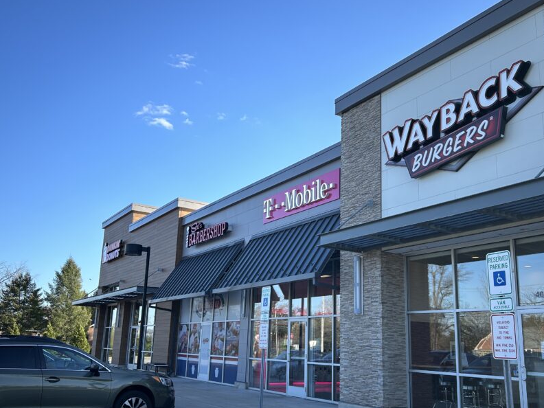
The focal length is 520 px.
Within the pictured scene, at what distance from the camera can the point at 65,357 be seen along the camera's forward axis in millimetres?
9934

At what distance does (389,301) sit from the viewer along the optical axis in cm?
1208

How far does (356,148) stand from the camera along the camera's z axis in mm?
13775

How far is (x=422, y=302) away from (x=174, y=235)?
15.0 meters

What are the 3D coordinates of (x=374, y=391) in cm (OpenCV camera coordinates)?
(234, 426, 1167)

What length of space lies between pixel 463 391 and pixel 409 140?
5624 millimetres

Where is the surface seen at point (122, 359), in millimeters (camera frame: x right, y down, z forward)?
(-7999, 8354, 28184)

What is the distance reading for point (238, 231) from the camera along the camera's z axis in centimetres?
2018

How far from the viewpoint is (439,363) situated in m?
11.4

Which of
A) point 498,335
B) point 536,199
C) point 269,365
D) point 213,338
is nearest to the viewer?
point 498,335

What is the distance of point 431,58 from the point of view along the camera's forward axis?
11871 millimetres

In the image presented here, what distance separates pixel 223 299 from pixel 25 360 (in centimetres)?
1092

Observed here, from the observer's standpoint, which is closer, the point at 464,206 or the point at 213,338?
the point at 464,206

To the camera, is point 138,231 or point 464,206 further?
point 138,231

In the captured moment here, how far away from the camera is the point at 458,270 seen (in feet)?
37.7

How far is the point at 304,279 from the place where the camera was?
1376cm

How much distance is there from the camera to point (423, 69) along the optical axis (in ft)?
40.0

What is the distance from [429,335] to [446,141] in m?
4.44

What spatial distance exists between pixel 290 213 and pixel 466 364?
7861mm

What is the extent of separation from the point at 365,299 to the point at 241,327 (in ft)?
23.9

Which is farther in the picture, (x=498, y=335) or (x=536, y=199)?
(x=536, y=199)

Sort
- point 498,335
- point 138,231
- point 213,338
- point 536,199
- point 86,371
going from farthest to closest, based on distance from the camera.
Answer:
point 138,231 → point 213,338 → point 86,371 → point 536,199 → point 498,335

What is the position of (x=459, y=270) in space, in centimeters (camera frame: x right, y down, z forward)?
(418, 150, 1150)
